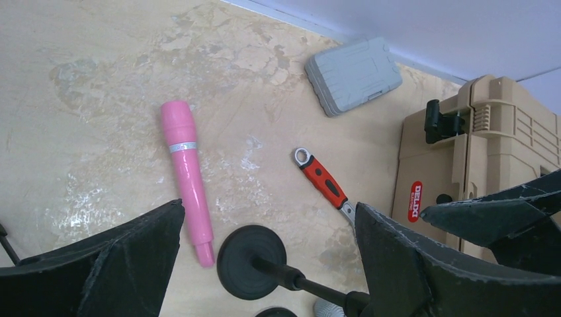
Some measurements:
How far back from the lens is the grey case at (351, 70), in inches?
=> 21 in
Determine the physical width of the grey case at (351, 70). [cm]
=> 12 cm
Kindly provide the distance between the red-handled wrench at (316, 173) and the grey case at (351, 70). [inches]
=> 8 in
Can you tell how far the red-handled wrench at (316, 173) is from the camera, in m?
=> 0.50 m
